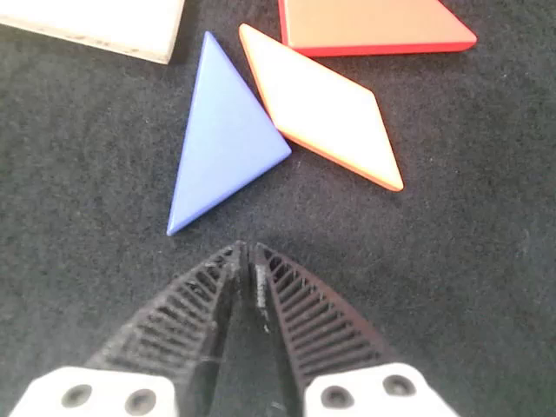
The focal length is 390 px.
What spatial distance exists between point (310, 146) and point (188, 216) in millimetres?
47

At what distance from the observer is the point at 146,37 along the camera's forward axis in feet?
0.42

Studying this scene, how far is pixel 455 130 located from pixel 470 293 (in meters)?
0.06

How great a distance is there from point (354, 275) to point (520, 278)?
0.218ft

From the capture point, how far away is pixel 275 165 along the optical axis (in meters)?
0.14

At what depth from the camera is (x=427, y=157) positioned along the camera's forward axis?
145mm

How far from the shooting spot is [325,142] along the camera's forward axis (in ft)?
0.44

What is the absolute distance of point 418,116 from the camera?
0.479ft

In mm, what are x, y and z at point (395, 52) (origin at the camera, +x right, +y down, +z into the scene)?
(44, -54, 142)

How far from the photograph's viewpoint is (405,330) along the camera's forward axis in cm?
13.4

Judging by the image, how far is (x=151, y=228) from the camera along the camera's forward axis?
0.420ft

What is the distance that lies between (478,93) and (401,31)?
38mm

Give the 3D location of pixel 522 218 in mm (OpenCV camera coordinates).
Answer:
(94, 6, 150)

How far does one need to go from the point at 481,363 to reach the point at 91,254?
13.5 centimetres

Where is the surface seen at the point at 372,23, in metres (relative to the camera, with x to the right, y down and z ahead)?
(0.035, -0.063, 0.139)

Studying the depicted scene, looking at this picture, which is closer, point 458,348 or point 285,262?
point 285,262

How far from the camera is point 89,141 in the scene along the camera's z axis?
122mm

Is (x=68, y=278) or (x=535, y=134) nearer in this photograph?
(x=68, y=278)

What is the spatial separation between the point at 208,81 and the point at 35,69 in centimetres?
5.5

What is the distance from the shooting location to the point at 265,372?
0.13 metres

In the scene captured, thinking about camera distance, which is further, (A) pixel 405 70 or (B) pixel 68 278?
(A) pixel 405 70
